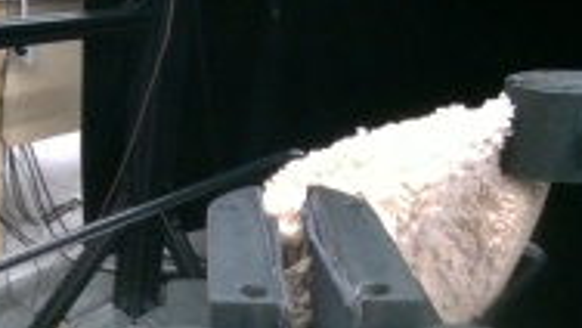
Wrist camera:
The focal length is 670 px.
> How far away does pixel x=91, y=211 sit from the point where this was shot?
It's roughly 142.8 centimetres from the lens.
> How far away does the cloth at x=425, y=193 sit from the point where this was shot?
It's roughly 15.7 centimetres from the lens.
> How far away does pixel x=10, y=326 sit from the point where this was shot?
It's roughly 142.8 centimetres from the lens.
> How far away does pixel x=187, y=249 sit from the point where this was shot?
It's roughly 151.5 centimetres from the lens.
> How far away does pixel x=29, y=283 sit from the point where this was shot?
It's roughly 158.3 centimetres from the lens.
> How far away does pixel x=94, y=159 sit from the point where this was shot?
It's roughly 137.6 centimetres from the lens.
